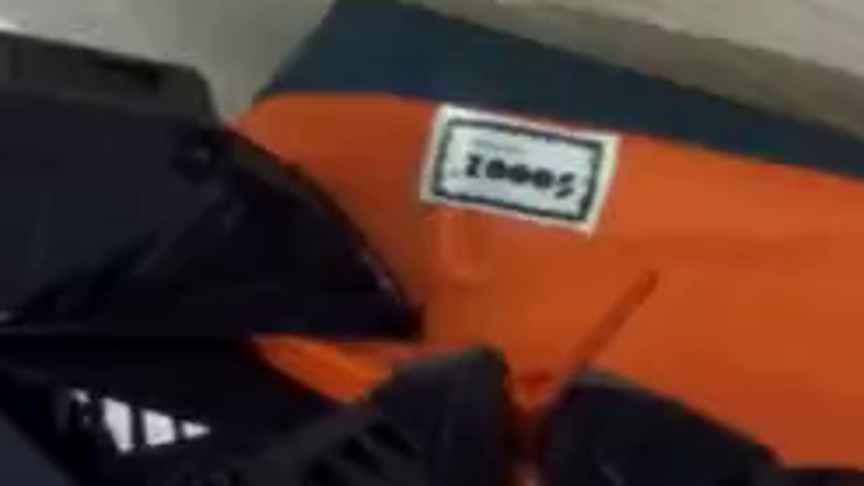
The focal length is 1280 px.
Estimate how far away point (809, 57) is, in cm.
27.8
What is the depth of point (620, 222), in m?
0.251
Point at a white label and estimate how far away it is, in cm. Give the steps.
Location: (515, 166)
Opposite edges: (427, 149), (606, 184)
Size in pixels = √((606 − 427)² + (184 − 149)²) = 182 px
Physical size ≈ 3.6 cm
Distance = focal length × physical size / size in pixels = 1280 × 3.6 / 182 = 25.3 cm
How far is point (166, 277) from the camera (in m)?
0.206
